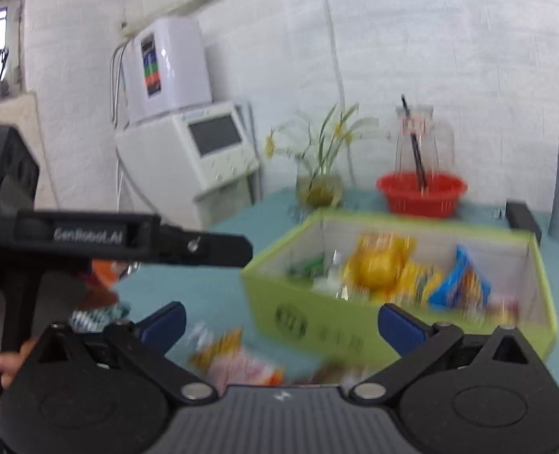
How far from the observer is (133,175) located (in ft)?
2.968

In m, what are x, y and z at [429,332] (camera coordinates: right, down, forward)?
(0.052, 0.036, 0.088)

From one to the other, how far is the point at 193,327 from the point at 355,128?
1.854 feet

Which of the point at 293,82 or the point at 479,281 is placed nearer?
the point at 479,281

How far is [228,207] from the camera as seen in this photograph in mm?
865

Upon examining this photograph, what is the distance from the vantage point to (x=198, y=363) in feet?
0.831

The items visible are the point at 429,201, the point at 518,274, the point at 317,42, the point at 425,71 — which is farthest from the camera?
the point at 317,42

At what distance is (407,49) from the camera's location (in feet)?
1.691

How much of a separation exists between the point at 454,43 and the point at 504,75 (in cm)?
12.2

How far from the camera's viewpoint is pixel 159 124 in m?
0.714

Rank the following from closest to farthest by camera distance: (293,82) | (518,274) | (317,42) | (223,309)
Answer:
1. (518,274)
2. (223,309)
3. (317,42)
4. (293,82)

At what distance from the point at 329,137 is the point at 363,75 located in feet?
0.586

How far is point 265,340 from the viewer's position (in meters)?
0.310

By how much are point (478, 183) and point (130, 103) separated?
99.6 cm

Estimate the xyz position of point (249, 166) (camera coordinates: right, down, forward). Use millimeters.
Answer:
(-86, -172, 829)

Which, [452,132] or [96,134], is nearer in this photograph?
[452,132]

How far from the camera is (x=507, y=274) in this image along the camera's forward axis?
0.862 feet

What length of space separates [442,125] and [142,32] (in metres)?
0.812

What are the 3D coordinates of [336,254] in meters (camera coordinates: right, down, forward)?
(0.078, 0.038, 0.401)

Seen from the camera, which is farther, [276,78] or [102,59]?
[102,59]

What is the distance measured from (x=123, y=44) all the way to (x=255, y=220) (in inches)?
27.56

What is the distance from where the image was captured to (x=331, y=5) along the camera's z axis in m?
0.558

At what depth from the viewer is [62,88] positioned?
0.753 m
